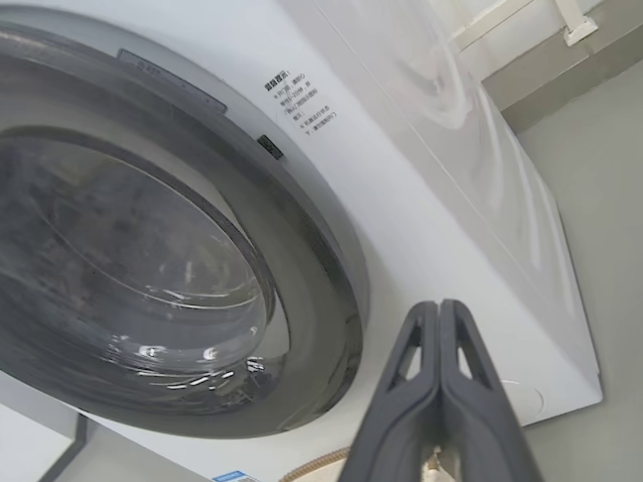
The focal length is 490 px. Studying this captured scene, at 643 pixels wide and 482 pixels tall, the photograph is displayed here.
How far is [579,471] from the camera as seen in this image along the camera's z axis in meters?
0.483

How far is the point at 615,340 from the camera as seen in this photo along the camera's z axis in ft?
1.800

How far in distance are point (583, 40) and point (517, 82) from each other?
17.0 cm

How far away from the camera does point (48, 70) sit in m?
0.326

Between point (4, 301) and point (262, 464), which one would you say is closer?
point (4, 301)

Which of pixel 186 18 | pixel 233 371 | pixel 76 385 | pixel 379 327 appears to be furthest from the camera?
pixel 76 385

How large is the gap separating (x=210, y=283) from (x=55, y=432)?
1.482 metres

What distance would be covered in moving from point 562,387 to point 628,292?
0.634ft

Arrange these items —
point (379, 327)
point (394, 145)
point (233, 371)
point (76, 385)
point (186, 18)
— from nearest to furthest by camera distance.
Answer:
point (186, 18), point (394, 145), point (379, 327), point (233, 371), point (76, 385)

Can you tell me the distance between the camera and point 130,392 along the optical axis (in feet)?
1.947

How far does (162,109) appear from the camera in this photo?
1.071 feet

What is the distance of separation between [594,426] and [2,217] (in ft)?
2.099

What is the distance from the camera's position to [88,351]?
0.594 metres

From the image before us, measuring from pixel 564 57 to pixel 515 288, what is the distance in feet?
2.665

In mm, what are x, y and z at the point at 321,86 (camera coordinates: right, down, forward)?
(0, -100, 324)

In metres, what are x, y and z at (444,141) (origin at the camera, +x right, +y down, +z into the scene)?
(0.111, -0.092, 0.441)

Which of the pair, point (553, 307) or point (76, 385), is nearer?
point (553, 307)

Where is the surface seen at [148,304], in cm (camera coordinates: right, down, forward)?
(-19.0, 7.1, 59.6)

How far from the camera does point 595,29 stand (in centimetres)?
96.9

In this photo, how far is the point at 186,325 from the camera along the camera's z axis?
1.938 feet

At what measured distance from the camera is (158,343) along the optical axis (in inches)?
23.81

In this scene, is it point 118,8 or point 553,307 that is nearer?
point 118,8

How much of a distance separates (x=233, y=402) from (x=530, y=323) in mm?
317
